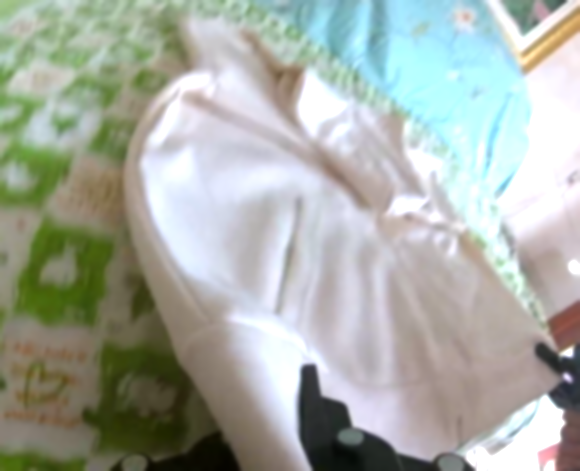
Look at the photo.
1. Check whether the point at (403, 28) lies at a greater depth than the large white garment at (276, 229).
yes
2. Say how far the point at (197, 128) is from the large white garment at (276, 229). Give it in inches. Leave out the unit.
3.8
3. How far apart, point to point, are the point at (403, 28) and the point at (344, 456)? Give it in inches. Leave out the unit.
30.5
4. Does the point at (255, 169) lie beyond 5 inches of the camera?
yes
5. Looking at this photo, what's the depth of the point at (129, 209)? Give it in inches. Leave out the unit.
5.4
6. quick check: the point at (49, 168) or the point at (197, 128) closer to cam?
point at (49, 168)
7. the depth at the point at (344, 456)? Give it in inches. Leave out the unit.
2.8
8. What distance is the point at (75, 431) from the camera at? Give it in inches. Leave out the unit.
3.2
